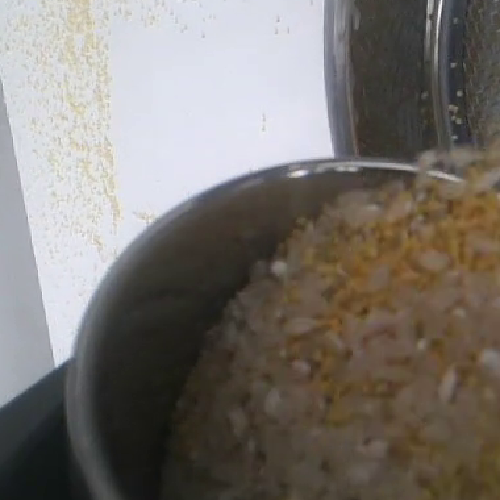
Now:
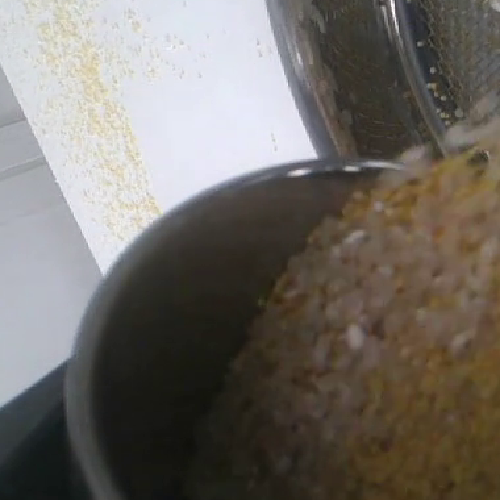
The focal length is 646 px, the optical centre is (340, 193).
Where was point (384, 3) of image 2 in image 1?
[431, 17]
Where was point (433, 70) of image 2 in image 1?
[460, 93]
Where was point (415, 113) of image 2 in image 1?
[429, 129]
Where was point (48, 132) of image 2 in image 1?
[12, 49]
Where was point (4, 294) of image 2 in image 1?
out of view
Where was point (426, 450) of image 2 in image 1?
on the gripper
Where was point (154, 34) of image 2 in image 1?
out of view
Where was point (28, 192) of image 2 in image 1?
out of view
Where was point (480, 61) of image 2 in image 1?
out of view
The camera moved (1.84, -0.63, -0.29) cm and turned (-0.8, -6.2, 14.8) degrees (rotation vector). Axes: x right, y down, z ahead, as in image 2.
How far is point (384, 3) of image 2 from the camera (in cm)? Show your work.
Same point in image 1: (431, 17)
Lens distortion: small
Corrected for the turn = (431, 17) rotated by (0.8, 6.2, -14.8) degrees = (453, -23)
Disparity in x = 453 − 384 = 69 px
Pixels from centre = 453 − 340 = 113 px
Depth = (focal length × move right − pixels from centre × move ahead) ÷ disparity = (646 × 1.84 − 113 × (-0.29)) ÷ 69 = (1188.64 − (-32.77)) ÷ 69 = 1221.41 ÷ 69 = 17.7 cm
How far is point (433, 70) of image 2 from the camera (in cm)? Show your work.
Same point in image 1: (460, 93)
Lens distortion: small
Corrected for the turn = (460, 93) rotated by (0.8, 6.2, -14.8) degrees = (502, 44)
Disparity in x = 502 − 433 = 69 px
Pixels from centre = 502 − 340 = 162 px
Depth = (focal length × move right − pixels from centre × move ahead) ÷ disparity = (646 × 1.84 − 162 × (-0.29)) ÷ 69 = (1188.64 − (-46.98)) ÷ 69 = 1235.62 ÷ 69 = 17.9 cm
